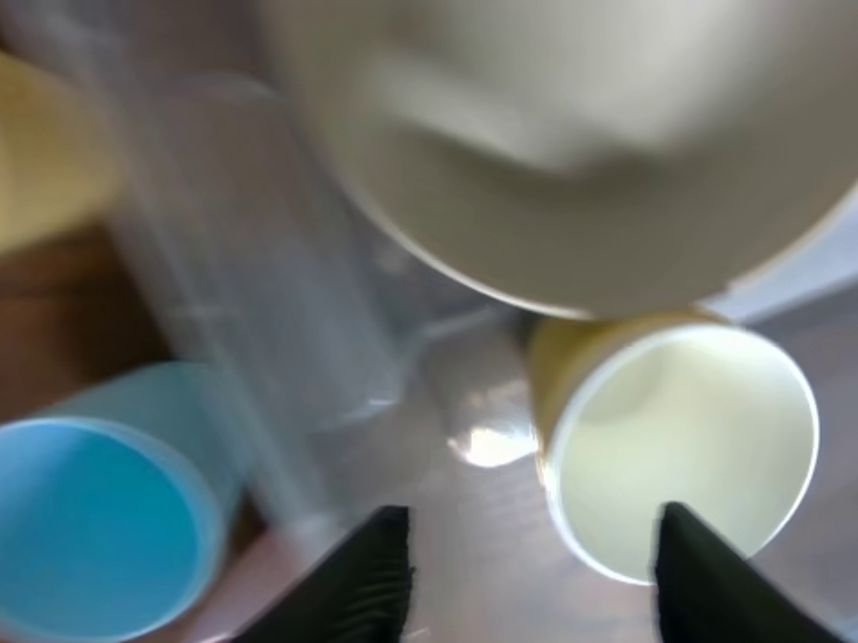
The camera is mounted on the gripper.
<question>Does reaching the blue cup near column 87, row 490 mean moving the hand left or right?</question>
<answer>Left.</answer>
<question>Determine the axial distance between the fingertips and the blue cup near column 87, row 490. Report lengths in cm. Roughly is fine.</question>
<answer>9 cm.</answer>
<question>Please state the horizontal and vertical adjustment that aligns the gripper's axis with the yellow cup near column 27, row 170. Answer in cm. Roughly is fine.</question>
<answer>Left by 14 cm, up by 4 cm.</answer>
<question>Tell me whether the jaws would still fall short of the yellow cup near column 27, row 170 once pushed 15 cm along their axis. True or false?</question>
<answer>False.</answer>
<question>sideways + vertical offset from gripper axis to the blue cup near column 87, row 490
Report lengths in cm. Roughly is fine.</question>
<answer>Left by 16 cm, down by 8 cm.</answer>
